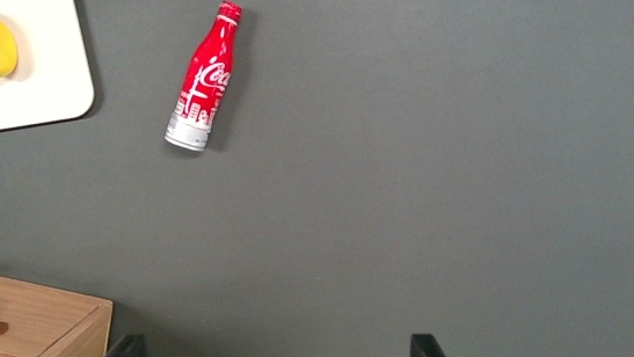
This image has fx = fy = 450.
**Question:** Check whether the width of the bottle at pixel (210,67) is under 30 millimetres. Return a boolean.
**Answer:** False

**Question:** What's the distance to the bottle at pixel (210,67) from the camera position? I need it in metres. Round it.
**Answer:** Looks like 0.56 metres.

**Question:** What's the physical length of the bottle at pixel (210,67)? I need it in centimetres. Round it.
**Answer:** Around 19 centimetres long.

